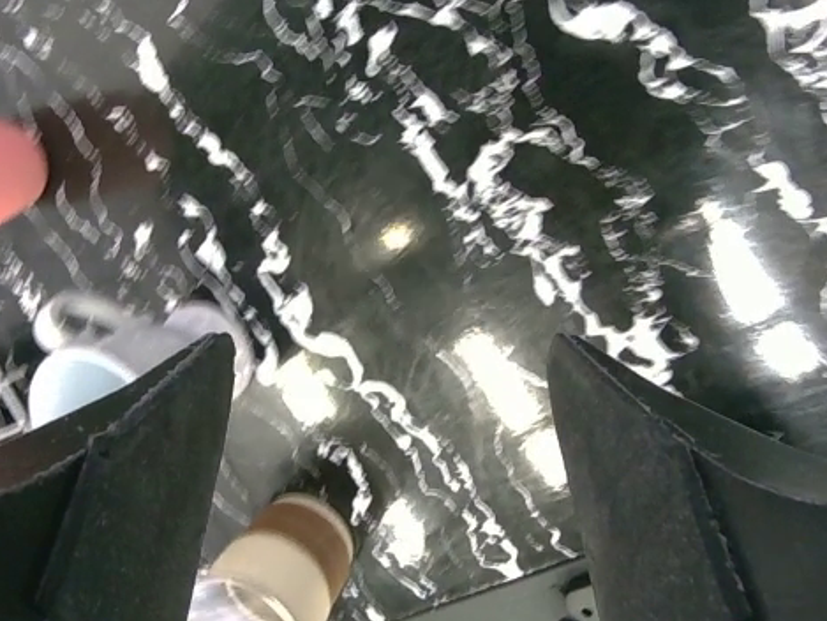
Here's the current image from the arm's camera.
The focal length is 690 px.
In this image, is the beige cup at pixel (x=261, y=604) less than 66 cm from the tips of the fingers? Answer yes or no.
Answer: yes
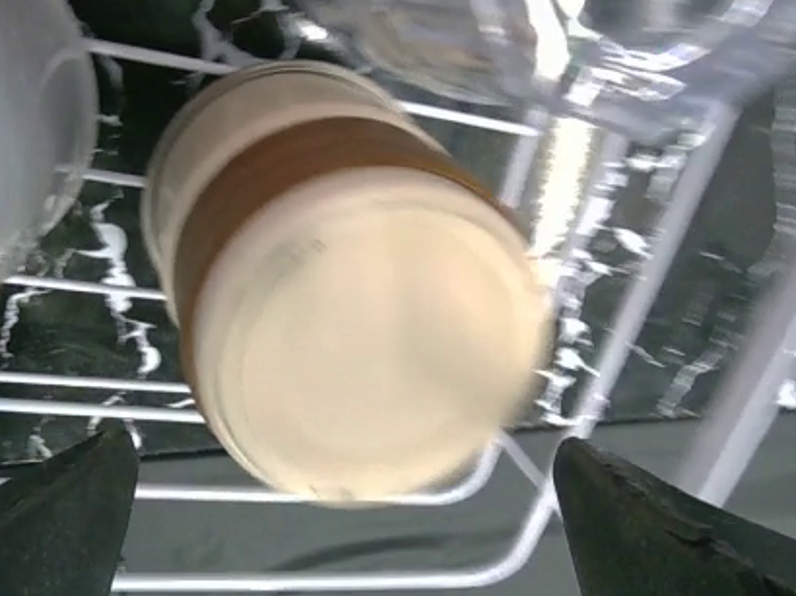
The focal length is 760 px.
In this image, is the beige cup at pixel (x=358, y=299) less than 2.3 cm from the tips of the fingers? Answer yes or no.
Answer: no
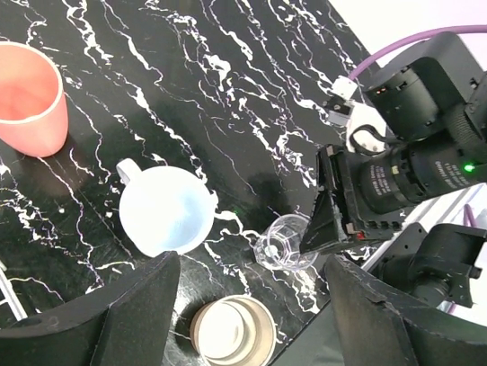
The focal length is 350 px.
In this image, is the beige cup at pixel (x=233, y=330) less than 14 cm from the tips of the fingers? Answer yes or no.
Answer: no
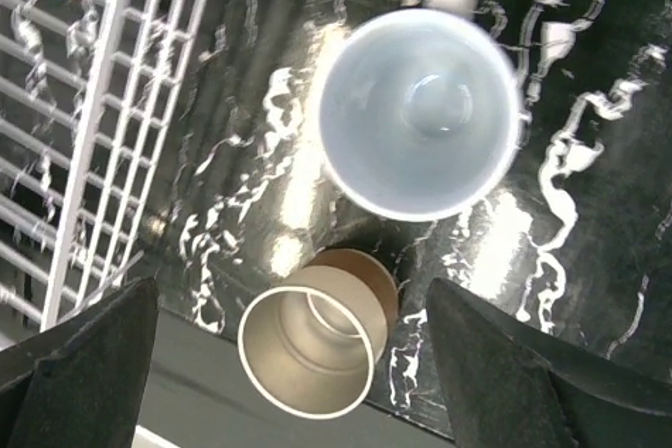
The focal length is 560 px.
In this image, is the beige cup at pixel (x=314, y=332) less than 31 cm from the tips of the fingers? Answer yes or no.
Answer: yes
